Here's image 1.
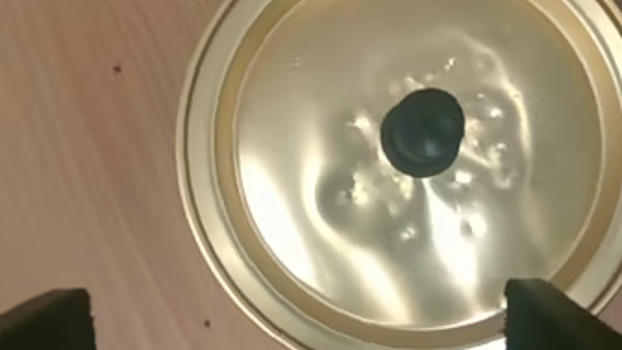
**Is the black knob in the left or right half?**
Right

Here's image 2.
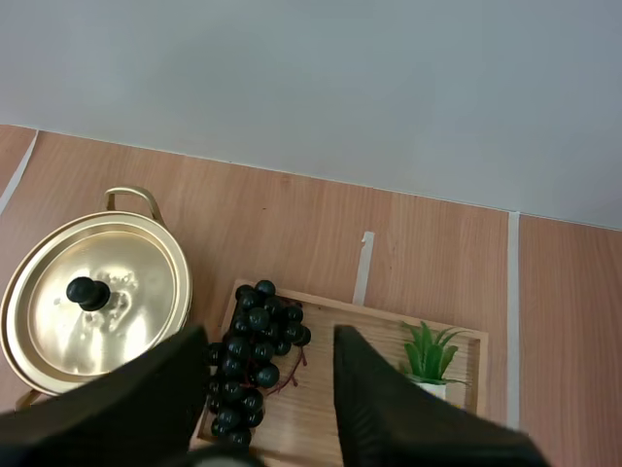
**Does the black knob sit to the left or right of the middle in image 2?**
Left

